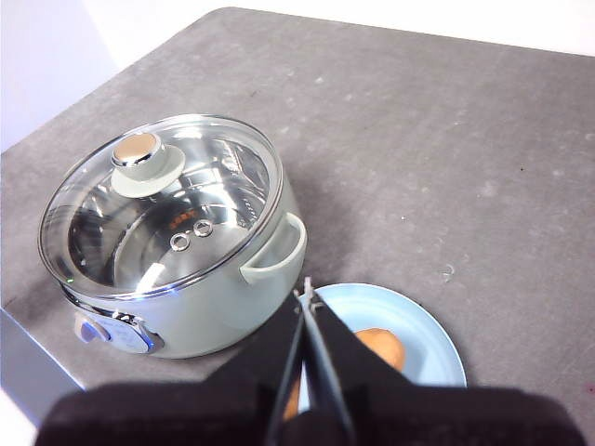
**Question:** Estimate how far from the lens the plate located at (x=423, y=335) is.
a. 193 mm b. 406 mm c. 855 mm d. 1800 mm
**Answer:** b.

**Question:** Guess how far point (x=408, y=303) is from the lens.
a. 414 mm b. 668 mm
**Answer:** a.

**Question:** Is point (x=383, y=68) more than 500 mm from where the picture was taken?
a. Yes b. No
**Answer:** a.

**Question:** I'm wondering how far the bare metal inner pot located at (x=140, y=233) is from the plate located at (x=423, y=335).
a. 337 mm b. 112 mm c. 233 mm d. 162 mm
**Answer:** a.

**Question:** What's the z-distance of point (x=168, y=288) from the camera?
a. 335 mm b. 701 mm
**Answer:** a.

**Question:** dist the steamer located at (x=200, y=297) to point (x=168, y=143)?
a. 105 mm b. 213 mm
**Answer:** b.

